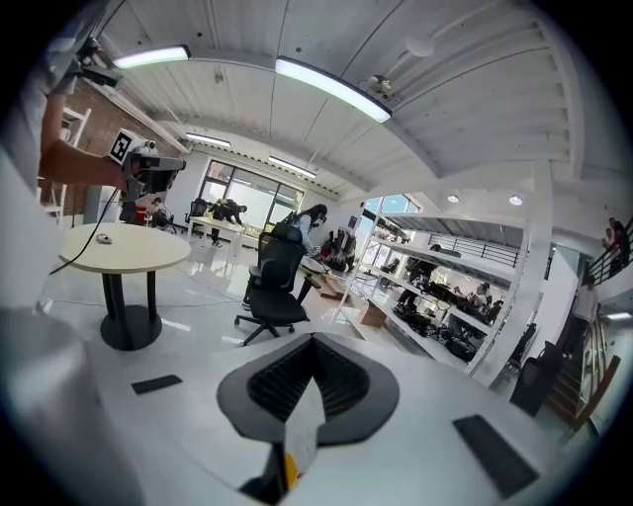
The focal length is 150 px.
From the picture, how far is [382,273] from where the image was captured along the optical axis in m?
2.056

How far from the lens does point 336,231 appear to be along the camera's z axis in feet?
19.764

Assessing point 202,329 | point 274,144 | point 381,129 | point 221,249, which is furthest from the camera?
point 221,249

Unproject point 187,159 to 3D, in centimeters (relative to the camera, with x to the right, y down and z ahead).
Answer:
(-444.6, -358.8, 377.1)

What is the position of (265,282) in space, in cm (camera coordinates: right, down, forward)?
(-49.6, 24.1, 154.5)

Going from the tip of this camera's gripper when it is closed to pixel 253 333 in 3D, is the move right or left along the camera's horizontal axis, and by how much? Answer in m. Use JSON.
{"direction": "left", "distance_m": 0.564}

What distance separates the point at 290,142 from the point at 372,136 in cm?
187.4

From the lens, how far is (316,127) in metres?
2.136

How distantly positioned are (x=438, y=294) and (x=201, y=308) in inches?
105.46

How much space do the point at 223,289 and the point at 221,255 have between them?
5.895ft

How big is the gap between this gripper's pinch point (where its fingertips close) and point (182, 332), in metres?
1.704

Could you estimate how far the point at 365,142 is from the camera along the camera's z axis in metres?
2.123

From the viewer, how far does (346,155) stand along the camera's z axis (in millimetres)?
2748

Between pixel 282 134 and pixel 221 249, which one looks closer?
pixel 282 134

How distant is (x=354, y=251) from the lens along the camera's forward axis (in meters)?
6.384

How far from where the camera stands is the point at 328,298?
3264 mm

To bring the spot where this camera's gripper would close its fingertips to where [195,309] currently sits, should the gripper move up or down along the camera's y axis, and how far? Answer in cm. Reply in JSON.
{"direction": "down", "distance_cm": 53.9}

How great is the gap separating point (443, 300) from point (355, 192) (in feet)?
13.869

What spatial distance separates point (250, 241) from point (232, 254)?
163.2 cm

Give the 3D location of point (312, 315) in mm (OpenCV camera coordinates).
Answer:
(3, 913, 2330)

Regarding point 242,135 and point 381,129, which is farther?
point 242,135

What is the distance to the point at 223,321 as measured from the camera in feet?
4.872

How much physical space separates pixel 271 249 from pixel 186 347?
1.250 metres

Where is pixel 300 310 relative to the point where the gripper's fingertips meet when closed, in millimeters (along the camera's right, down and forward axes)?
(-106, 445, 1293)

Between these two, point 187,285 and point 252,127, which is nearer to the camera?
point 187,285

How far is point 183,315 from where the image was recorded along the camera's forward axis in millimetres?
1270

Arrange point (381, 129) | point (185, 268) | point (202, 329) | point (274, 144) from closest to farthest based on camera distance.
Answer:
point (202, 329) < point (381, 129) < point (185, 268) < point (274, 144)
